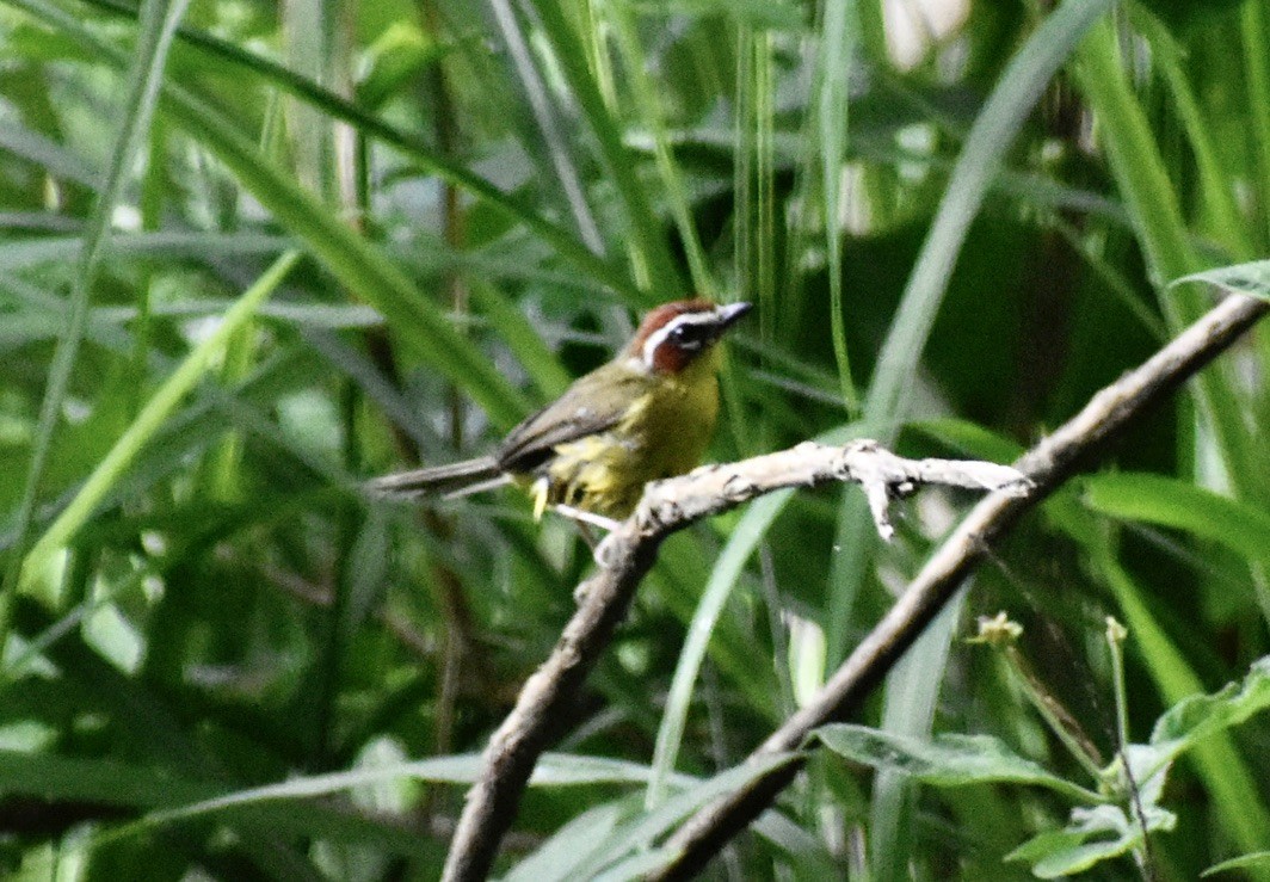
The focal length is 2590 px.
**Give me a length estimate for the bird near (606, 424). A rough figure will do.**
127 millimetres

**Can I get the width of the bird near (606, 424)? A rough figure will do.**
39 millimetres

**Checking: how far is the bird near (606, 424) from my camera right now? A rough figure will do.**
797 millimetres

